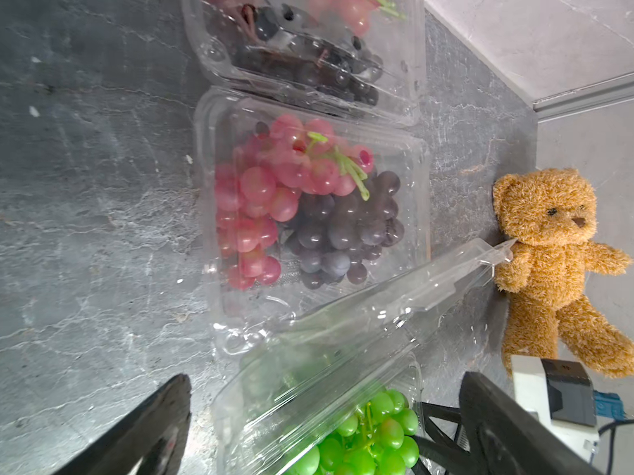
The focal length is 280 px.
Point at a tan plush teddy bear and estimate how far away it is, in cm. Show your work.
Location: (544, 202)
Opposite edges: (553, 169), (571, 350)
Apparent size = sqrt((571 - 553)^2 + (350 - 169)^2) = 182 px
True size ≈ 26.3 cm
Depth = focal length * true size / apparent size = 280 * 26.3 / 182 = 40.5 cm
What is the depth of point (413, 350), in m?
0.33
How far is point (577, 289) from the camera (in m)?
0.42
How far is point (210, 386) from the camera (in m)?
0.19
